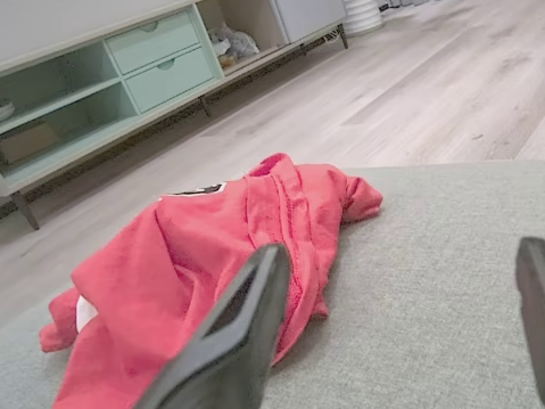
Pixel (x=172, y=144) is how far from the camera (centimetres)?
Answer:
approximately 251.8 centimetres
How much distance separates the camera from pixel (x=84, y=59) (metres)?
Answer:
approximately 2.270 metres
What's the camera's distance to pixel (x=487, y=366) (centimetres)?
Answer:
approximately 23.1 centimetres
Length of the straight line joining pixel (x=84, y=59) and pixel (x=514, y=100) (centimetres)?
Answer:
approximately 156.6 centimetres
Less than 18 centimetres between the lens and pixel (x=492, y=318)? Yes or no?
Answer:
no
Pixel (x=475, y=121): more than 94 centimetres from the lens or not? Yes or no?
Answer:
yes
